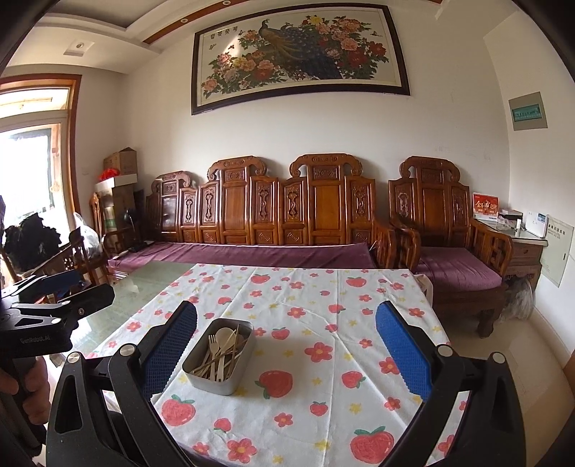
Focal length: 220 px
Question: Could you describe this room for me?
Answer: This is a bright, high-ceilinged room with white walls and dark carved wooden seating with purple cushions along the back. A table with a fruit and flower print cover stands in front, holding a grey container of utensils. A large framed picture of a peacock among flowers hangs high on the wall, and daylight comes in from the left.

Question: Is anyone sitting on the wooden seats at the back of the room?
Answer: No, the seats are empty.

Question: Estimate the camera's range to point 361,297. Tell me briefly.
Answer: From where the picture was taken, point 361,297 is about 70.7 cm away.

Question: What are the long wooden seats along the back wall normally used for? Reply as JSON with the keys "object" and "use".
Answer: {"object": "wooden bench", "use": "sitting on"}

